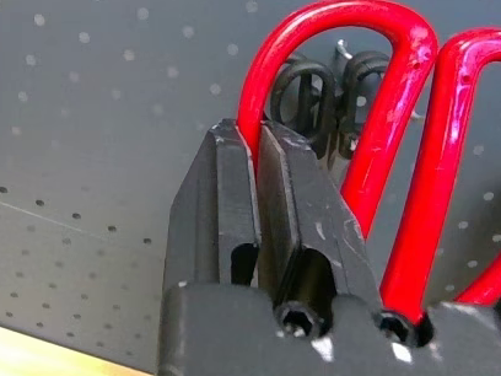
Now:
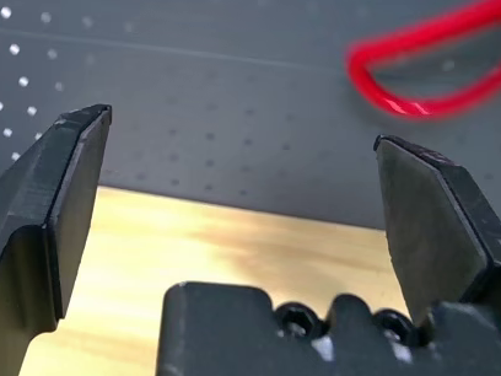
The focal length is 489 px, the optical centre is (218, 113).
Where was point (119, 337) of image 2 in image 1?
out of view
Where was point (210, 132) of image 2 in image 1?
[70, 293]
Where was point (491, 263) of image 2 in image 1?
on the gripper
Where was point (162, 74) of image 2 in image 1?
[43, 243]
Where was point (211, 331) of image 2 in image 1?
on the gripper
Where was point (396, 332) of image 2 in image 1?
on the gripper
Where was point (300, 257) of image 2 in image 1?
out of view
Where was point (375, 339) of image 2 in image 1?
on the gripper
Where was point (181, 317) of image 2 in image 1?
on the gripper
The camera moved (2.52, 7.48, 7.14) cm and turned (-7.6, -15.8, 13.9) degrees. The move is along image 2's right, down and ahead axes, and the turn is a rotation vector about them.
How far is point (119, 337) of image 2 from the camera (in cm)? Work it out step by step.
Same point in image 1: out of view, so can't triangulate
Depth ~ 26.8 cm
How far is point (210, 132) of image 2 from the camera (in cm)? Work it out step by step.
Same point in image 1: (70, 293)
Lens distortion: small
Without the rotation = (70, 293) rotated by (7.6, 15.8, -13.9) degrees = (247, 230)
Disparity in y = 230 - 132 = 98 px
Pixels from centre = 230 - 113 = 117 px
Depth = (focal length * move down - pixels from centre * move ahead) / disparity = (489 * 7.48 - 117 * 7.14) / 98 = (3657.72 - 835.38) / 98 = 2822.34 / 98 = 28.8 cm
